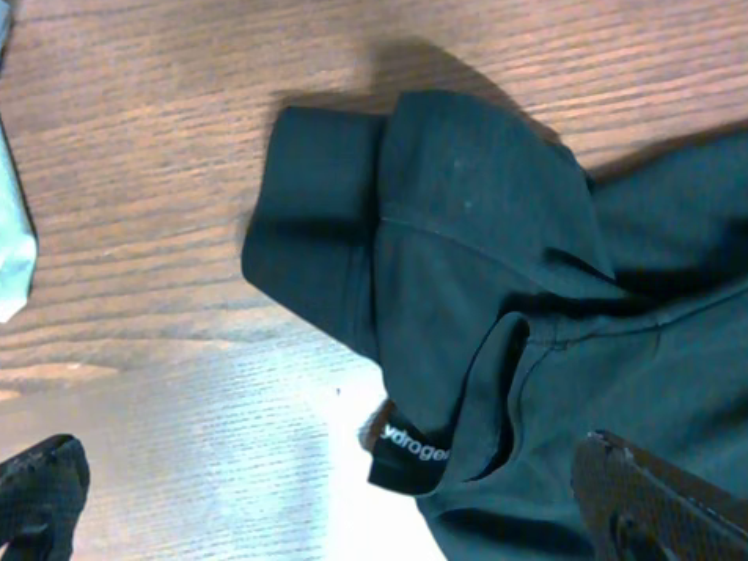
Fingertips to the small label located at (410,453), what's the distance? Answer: I'd put it at 20.5 centimetres.
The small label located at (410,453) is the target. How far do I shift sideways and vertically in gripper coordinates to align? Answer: Shift 4.4 centimetres right and 14.1 centimetres down.
